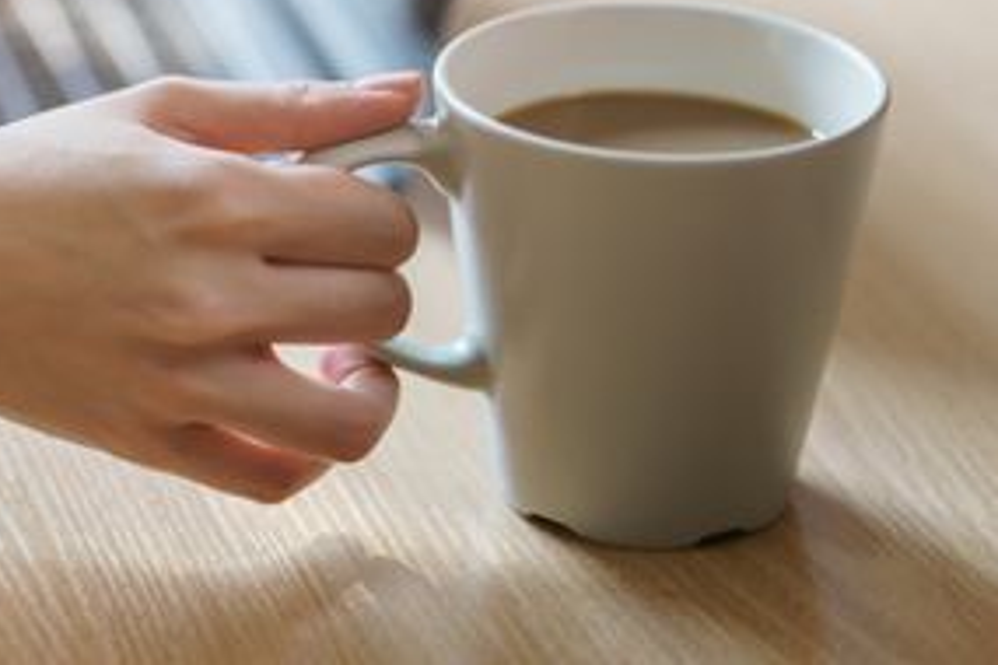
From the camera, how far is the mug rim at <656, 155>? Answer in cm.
87.5cm

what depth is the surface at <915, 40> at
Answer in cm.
112.1cm

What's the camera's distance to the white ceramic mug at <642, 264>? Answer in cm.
87.9cm

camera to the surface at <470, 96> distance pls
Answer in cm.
91.8cm

